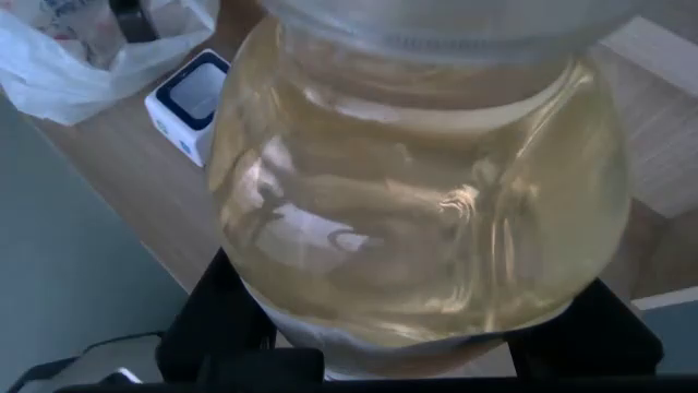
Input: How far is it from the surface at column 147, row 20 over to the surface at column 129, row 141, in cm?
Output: 15.4cm
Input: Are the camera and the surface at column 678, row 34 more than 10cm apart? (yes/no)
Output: yes
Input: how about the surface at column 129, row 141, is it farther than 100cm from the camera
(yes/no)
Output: no
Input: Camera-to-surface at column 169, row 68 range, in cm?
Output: 46.3cm
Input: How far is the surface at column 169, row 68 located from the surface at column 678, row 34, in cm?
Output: 52.5cm
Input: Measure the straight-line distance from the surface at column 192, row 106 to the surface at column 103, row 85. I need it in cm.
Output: 10.3cm
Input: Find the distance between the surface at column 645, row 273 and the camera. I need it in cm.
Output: 42.5cm
